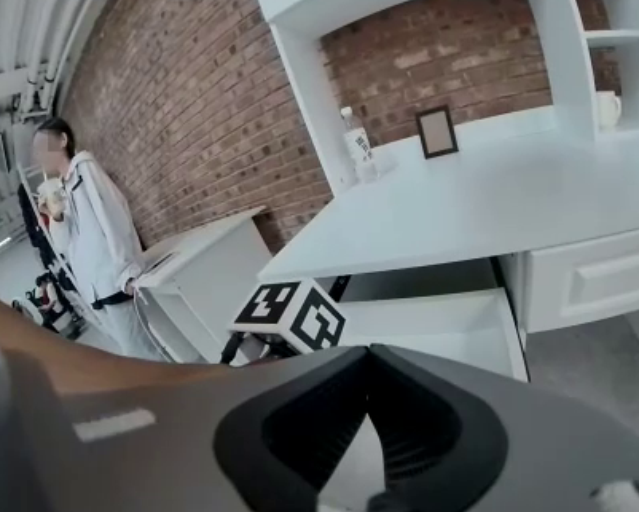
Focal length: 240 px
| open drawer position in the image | (437, 319) |
